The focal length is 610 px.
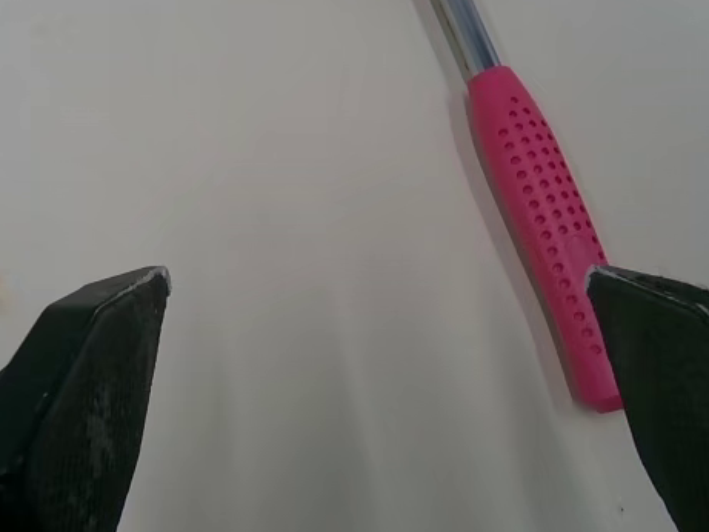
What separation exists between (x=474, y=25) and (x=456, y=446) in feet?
0.417

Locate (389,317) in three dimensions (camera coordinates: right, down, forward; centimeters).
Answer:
(0.9, 1.4, 16.7)

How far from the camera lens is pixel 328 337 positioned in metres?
0.161

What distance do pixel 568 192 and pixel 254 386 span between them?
0.101 m

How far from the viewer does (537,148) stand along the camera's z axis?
0.175 m

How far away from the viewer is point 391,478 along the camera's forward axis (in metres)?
0.155

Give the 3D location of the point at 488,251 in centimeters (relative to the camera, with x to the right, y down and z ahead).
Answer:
(3.9, -0.4, 17.9)

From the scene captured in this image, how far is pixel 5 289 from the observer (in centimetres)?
14.4

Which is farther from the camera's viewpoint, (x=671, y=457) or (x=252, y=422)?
(x=252, y=422)

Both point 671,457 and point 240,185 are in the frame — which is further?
point 240,185

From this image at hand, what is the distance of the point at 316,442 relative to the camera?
6.04 inches

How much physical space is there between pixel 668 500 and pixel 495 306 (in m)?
0.093

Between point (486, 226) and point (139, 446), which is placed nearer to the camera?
point (139, 446)

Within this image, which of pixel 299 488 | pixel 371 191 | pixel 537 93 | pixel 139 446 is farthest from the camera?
pixel 537 93

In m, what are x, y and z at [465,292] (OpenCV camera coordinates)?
(0.031, 0.008, 0.174)

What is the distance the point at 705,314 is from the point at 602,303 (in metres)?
0.025

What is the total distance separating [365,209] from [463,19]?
73 millimetres

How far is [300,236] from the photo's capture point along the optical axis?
167 mm

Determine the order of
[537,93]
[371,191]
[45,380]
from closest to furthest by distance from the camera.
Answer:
[45,380] → [371,191] → [537,93]

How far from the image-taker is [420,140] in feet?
0.610

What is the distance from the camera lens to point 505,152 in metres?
0.177

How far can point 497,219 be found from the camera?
0.601 feet
